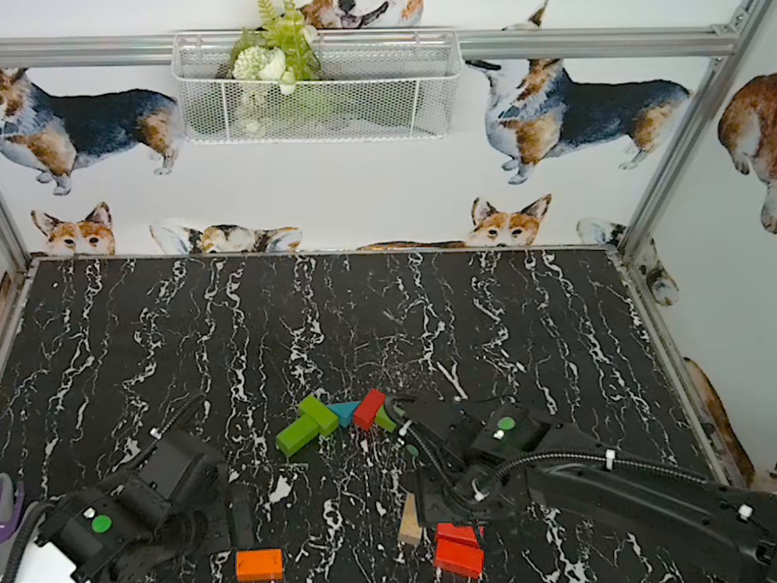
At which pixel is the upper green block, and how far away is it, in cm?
(320, 415), 99.0 cm
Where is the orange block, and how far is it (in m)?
(253, 566), 0.851 m
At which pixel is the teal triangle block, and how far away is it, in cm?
(343, 411), 99.1 cm
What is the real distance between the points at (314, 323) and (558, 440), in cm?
60.5
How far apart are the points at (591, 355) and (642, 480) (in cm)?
62.8
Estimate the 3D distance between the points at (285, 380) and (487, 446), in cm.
51.8
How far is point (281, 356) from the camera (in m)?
1.09
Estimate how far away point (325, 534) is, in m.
0.90
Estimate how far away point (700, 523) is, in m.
0.47
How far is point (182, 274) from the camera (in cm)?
121.9
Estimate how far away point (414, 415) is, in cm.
65.1
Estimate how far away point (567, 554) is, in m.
0.88
